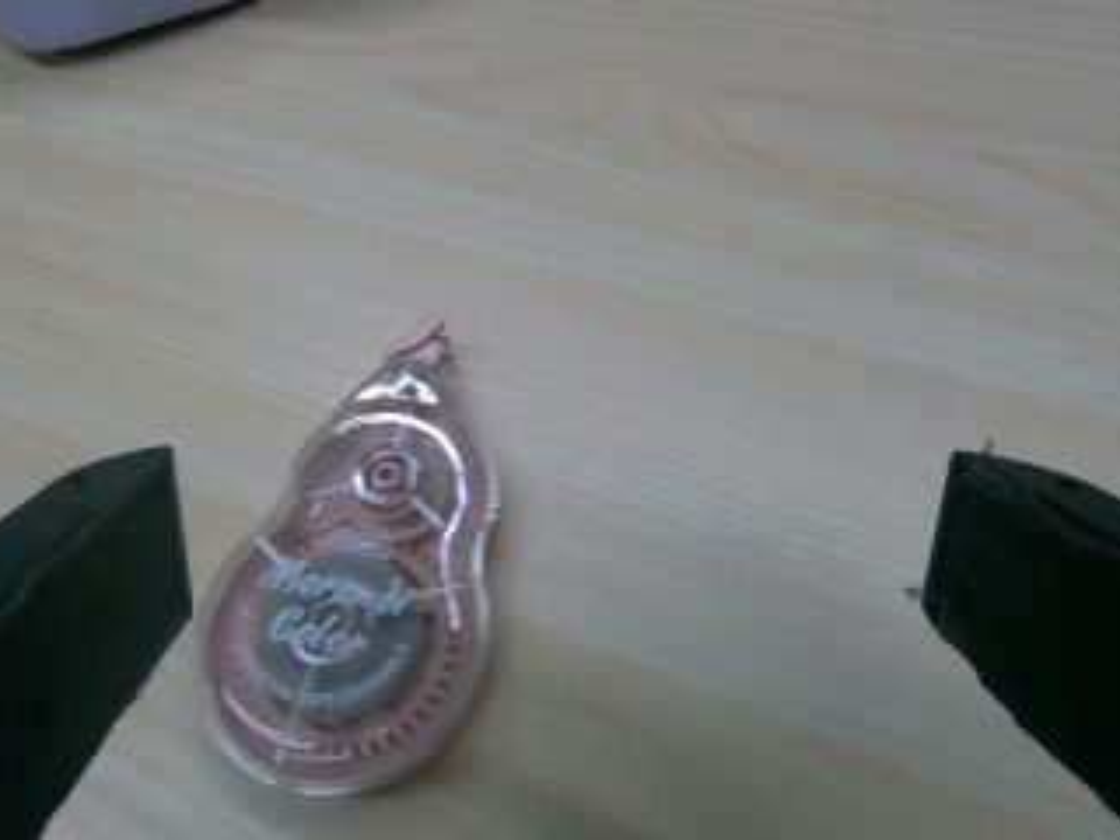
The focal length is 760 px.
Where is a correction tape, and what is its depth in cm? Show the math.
Location: (344, 610)
Opposite edges: (253, 775), (475, 447)
Apparent size = sqrt((475 - 253)**2 + (775 - 447)**2) = 396 px
Real size ~ 6.9 cm
Distance from the camera = focal length * real size / apparent size = 760 * 6.9 / 396 = 13.2 cm
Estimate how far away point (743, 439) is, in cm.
15.7
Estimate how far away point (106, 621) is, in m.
0.071
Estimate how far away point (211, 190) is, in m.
0.211
